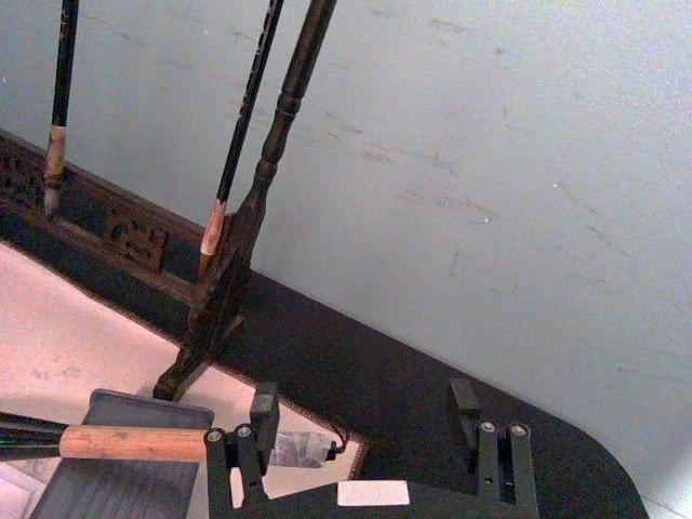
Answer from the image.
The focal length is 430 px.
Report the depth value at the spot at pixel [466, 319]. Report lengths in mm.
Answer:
436 millimetres
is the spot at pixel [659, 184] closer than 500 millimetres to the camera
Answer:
Yes
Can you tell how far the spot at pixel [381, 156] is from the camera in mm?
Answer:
405 millimetres
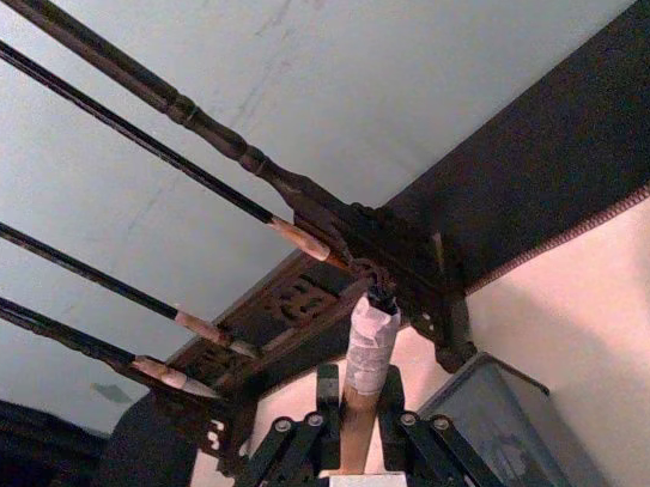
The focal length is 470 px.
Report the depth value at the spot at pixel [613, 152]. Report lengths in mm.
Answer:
265 millimetres
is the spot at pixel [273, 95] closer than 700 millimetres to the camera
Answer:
Yes
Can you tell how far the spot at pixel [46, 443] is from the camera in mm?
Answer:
933 millimetres
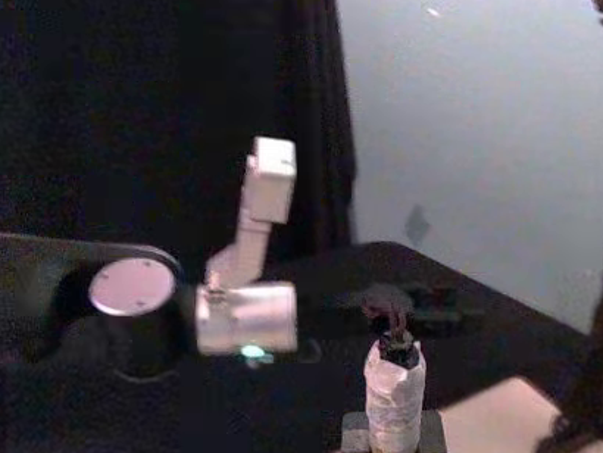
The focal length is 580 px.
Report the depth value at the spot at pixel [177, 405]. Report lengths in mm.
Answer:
605 millimetres
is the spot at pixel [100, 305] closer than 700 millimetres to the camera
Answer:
Yes
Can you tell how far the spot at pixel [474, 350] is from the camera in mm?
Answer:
644 millimetres
